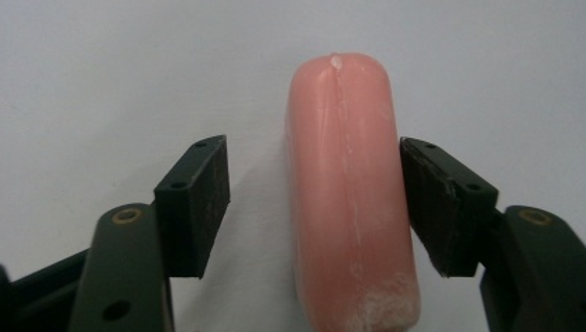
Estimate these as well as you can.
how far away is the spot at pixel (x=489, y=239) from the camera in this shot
Approximately 0.073 m.
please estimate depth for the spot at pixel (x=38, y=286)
Approximately 0.063 m.
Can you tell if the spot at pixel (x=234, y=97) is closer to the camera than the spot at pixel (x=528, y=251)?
No.
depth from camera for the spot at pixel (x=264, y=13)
Approximately 0.148 m.
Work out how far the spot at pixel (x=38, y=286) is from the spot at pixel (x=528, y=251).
Approximately 0.100 m.
